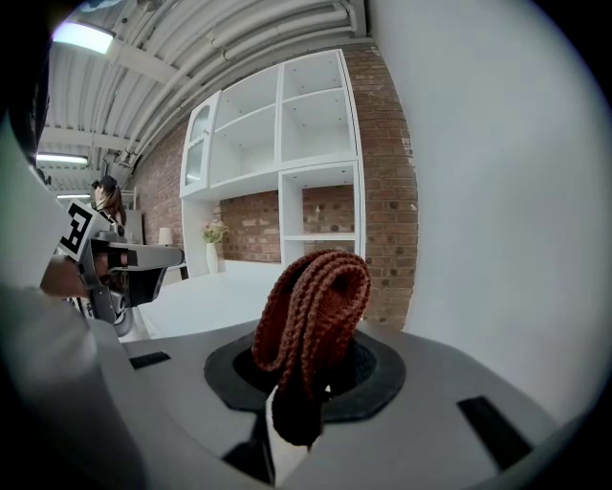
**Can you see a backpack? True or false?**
False

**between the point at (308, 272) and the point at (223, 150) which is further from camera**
The point at (223, 150)

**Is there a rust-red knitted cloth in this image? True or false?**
True

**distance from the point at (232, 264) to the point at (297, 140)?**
About 871 millimeters

